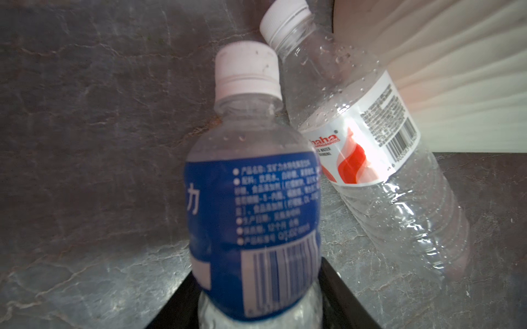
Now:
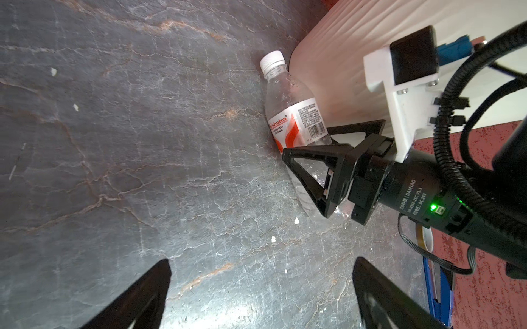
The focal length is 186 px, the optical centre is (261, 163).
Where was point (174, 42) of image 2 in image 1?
[102, 12]
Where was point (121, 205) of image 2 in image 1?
[43, 311]
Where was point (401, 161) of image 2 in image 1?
moved
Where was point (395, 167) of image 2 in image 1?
moved
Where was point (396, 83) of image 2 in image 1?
moved
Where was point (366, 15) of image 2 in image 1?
out of view
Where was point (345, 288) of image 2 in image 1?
out of view
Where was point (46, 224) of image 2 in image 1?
out of view
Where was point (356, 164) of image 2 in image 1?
moved
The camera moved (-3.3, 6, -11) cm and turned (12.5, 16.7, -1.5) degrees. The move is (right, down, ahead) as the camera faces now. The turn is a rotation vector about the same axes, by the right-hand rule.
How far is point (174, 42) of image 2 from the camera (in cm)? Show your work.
In image 1: (102, 12)
Lens distortion: small, but non-square pixels can throw off triangulation
Depth ≈ 21.1 cm
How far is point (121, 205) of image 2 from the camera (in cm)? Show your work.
In image 1: (43, 311)
Lens distortion: small, but non-square pixels can throw off triangulation
Depth ≈ 15.7 cm
